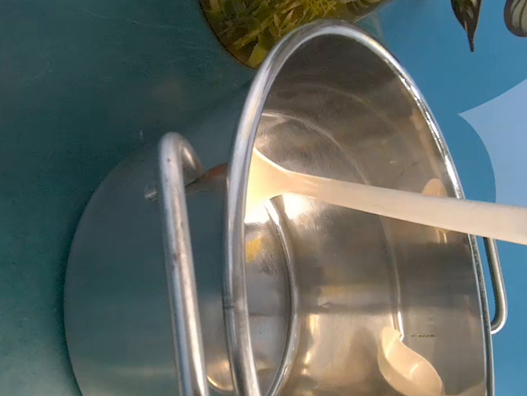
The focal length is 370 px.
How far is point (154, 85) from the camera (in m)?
0.31
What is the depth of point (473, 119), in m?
0.64
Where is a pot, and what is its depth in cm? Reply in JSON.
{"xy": [248, 356], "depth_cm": 10.1}
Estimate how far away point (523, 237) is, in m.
0.18
